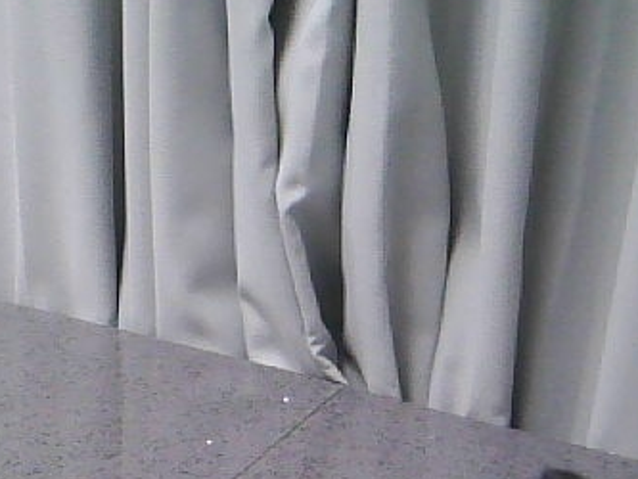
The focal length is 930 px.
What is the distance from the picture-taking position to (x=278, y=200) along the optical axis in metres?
0.65

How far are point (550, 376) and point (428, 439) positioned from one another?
101 mm

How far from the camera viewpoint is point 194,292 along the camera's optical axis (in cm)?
72.0

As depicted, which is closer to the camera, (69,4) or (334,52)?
(334,52)

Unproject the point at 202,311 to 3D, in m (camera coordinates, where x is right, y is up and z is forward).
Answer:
(-0.091, -0.056, 0.724)

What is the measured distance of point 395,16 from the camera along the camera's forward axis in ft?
1.96

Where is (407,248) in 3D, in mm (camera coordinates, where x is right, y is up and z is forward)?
(60, -6, 645)

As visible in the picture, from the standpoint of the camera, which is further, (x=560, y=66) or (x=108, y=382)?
(x=108, y=382)

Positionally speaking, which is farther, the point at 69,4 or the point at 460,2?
the point at 69,4

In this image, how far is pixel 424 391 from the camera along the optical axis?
668mm

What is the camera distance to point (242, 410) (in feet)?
2.04

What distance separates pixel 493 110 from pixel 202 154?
0.724 ft

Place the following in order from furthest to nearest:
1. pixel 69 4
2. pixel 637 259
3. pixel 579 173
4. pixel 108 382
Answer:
pixel 69 4 > pixel 108 382 > pixel 579 173 > pixel 637 259

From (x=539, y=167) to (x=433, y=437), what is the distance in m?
0.19

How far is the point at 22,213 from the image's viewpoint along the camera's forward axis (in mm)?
776

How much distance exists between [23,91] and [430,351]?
379 mm

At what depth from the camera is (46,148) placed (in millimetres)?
751

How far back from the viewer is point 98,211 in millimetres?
750

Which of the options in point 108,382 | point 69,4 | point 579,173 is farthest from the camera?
point 69,4

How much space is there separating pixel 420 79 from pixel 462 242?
114 mm

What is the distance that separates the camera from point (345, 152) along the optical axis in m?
0.64

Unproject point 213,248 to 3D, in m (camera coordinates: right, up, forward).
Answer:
(-0.081, -0.007, 0.715)

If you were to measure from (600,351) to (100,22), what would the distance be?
43.8 cm
